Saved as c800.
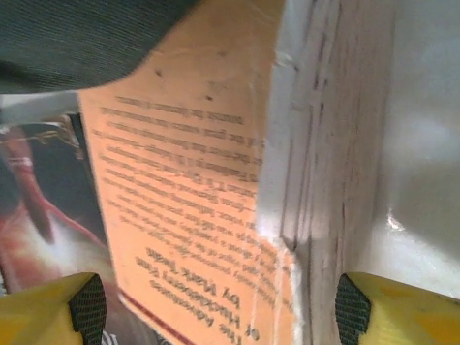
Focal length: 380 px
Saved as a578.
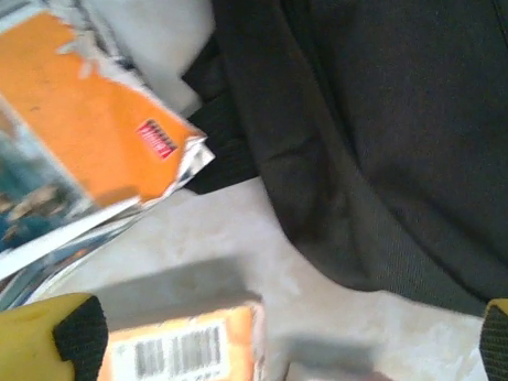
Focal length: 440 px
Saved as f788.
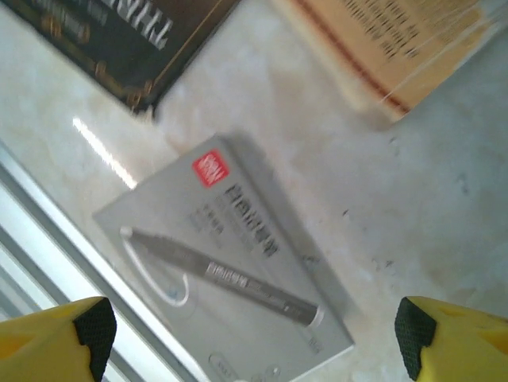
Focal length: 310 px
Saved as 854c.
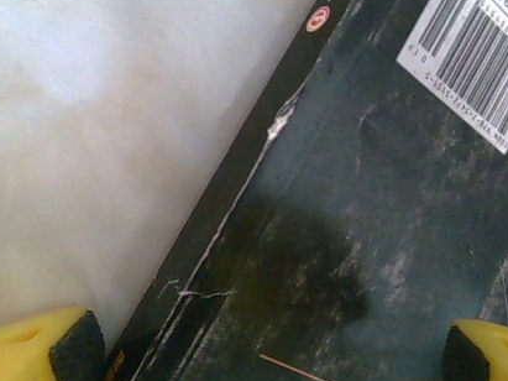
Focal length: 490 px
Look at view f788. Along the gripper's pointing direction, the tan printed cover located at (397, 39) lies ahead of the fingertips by 5in.
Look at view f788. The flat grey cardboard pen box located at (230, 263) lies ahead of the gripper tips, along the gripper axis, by 3in.
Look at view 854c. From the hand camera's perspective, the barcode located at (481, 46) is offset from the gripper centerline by 2in up.
